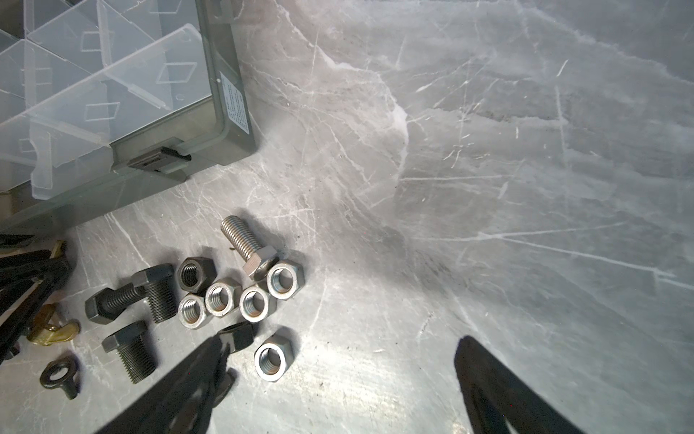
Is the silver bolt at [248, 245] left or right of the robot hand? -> To grasp the silver bolt at [248, 245], the jaws have to slide left.
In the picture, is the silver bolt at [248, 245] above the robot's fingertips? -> Yes.
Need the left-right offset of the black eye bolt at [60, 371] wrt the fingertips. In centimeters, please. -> The off-center distance of the black eye bolt at [60, 371] from the gripper centerline is 25.0 centimeters to the left.
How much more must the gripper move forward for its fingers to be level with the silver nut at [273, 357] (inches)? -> To be level with the silver nut at [273, 357], the gripper must still advance 2.0 inches.
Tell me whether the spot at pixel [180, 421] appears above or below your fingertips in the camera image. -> The spot at pixel [180, 421] appears below the fingertips in the camera image.
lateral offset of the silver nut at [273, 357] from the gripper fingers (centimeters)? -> Centering the tool tip on the silver nut at [273, 357] calls for a sideways translation of 4.5 centimeters to the left.
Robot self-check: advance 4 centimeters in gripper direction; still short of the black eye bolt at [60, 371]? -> yes
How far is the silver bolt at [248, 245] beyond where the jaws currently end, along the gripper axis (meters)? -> Counting only the direction the gripper points, the silver bolt at [248, 245] is ahead of the jaw tips by 0.084 meters.
